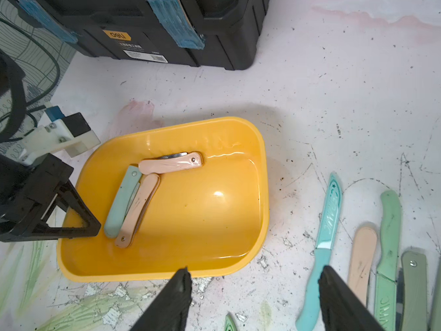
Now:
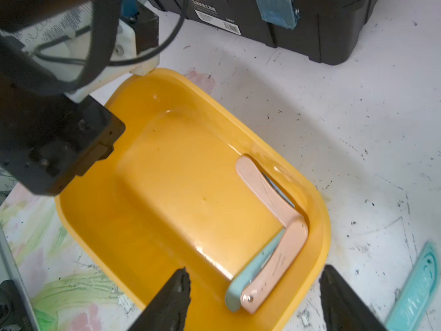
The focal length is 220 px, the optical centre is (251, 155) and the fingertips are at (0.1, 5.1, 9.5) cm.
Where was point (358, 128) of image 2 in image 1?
[271, 110]
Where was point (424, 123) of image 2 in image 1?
[312, 94]
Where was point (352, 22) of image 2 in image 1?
[243, 36]
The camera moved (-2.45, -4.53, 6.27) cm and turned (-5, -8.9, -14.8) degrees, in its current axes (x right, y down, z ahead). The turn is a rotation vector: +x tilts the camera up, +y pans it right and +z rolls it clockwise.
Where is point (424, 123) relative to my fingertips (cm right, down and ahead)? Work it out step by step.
In image 1: (312, 94)
Lens distortion: small
With the camera's turn undone = (312, 94) rotated by (5, 8.9, 14.8) degrees = (370, 92)
Disparity in x = 370 − 424 = -54 px
Pixels from centre = 370 − 251 = 119 px
Depth = (focal length × move right − pixels from centre × move ahead) / disparity = (220 × (-2.45) − 119 × 6.27) / (-54) = (-539 − 746.13) / (-54) = -1285.13 / (-54) = 23.8 cm
Right of the camera ≈ 18.8 cm
Down from the camera ≈ -3.2 cm
Offset = (right, down, depth) − fingertips = (18.8, -3.2, 23.8) − (0.1, 5.1, 9.5) = (18.7, -8.3, 14.3) cm
Would closing now pinch that exact spot? no
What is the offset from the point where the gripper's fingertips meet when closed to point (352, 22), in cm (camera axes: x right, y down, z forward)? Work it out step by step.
In image 1: (243, 36)
Lens distortion: small, but non-square pixels can throw off triangulation
Depth by eye ≈ 22.0 cm
Right of the camera ≈ 10.1 cm
Down from the camera ≈ -12.3 cm
Offset = (right, down, depth) − fingertips = (10.1, -12.3, 22.0) − (0.1, 5.1, 9.5) = (10.0, -17.4, 12.5) cm
Would closing now pinch that exact spot? no
